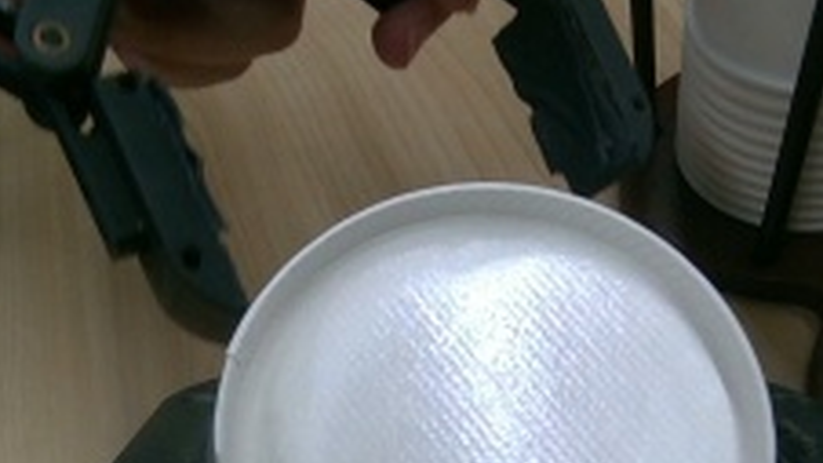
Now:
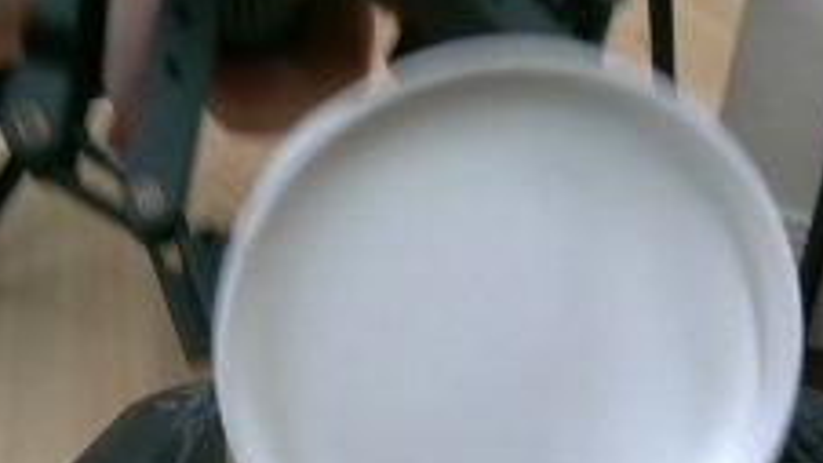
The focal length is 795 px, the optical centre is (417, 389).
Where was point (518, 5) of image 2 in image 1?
out of view
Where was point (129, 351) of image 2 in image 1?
[78, 267]
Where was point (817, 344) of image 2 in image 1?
[798, 229]
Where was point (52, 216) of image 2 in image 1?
out of view
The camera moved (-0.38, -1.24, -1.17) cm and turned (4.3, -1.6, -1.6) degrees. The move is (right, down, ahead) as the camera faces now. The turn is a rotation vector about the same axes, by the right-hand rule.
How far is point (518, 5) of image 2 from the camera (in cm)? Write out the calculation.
In image 1: out of view, so can't triangulate
Depth by eye ≈ 15.6 cm
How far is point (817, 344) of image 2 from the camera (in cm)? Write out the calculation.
In image 1: (798, 229)
Lens distortion: small
Corrected for the turn = (798, 229) rotated by (-4.3, 1.6, 1.6) degrees = (825, 299)
Shift in y = 299 - 344 = -45 px
Pixels from centre = 299 - 389 = -90 px
Depth = (focal length × move down - pixels from centre × move ahead) / shift = (795 × (-1.24) - (-90) × (-1.17)) / (-45) = (-985.8 - 105.3) / (-45) = -1091.1 / (-45) = 24.2 cm
